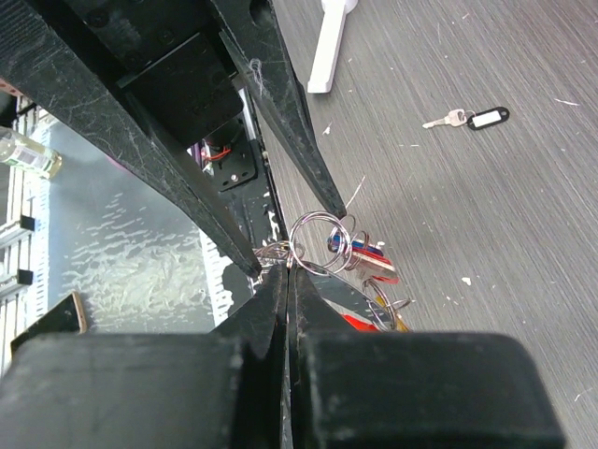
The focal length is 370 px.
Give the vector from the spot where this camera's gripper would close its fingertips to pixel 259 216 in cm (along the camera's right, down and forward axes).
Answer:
(-4.8, -3.6, 38.9)

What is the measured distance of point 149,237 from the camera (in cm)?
60.5

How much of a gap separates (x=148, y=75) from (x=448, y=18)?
52.0 cm

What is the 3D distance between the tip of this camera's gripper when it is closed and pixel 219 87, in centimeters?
8.8

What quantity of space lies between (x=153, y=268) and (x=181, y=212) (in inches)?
3.92

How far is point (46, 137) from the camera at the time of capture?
80.6cm

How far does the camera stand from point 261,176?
21.93 inches

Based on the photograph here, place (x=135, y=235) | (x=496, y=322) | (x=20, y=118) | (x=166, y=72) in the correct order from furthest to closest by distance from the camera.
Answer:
(x=20, y=118) → (x=135, y=235) → (x=496, y=322) → (x=166, y=72)

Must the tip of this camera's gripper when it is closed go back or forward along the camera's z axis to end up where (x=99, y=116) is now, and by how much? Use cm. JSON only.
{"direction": "back", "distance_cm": 3.0}

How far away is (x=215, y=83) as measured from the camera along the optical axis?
0.162 meters

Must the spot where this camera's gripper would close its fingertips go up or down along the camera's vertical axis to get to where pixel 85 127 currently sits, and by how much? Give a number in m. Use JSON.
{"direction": "up", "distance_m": 0.051}

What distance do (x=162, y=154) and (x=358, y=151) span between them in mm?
411

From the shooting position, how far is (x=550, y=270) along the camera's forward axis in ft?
1.255

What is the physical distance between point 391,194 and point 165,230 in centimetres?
36.0

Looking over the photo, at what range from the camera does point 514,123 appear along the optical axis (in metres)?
0.439

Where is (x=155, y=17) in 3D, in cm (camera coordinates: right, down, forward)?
(-4.9, -7.4, 12.8)

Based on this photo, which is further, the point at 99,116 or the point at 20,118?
the point at 20,118

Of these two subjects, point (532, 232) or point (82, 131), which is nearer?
point (82, 131)

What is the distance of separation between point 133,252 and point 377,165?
1.370ft

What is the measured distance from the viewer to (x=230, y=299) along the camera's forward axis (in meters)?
0.514

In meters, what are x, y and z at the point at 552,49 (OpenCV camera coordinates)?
(0.318, -0.221, 0.447)

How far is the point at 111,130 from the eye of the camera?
122mm

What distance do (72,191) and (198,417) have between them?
2.673 feet

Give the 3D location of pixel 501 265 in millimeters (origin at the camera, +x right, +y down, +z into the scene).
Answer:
(229, 40, 402)

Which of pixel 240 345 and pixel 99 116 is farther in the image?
pixel 99 116

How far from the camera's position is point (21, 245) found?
73.1 cm

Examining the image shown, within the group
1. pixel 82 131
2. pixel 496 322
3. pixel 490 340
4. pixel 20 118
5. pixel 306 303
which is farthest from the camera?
pixel 20 118
